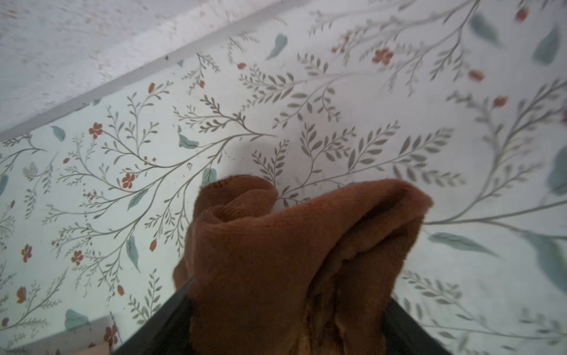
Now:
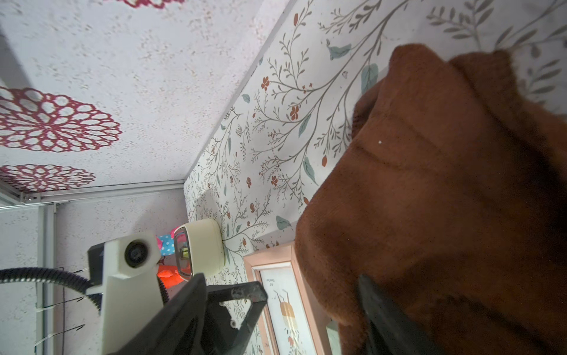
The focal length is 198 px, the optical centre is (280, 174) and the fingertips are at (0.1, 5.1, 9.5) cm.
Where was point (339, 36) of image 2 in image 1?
[190, 130]
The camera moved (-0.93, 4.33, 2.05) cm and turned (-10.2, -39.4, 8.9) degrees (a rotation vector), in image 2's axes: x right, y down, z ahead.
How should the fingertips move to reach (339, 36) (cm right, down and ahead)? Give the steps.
Same point in image 1: (190, 130)
Lens distortion: small, but non-square pixels can throw off triangulation
Estimated depth ≈ 18.0 cm
Right of the camera ≈ 5.3 cm
Down from the camera ≈ -11.6 cm
From the fingertips = (right, down, depth) - fingertips = (5.3, -11.6, 18.0) - (0.1, 5.1, 9.5) = (5.2, -16.7, 8.5) cm
Between the fingers? no
